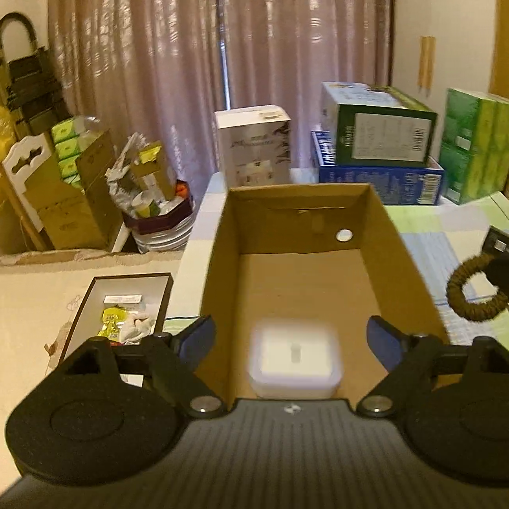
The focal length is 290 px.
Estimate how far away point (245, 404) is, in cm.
5.9
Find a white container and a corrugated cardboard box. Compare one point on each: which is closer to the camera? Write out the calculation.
White container: pixel (252, 137), depth ≈ 50.9 cm
Corrugated cardboard box: pixel (78, 218), depth ≈ 86.1 cm
Depths: 50.9 < 86.1
Closer to the camera: white container
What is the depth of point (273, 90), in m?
1.333
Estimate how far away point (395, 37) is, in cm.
110.7
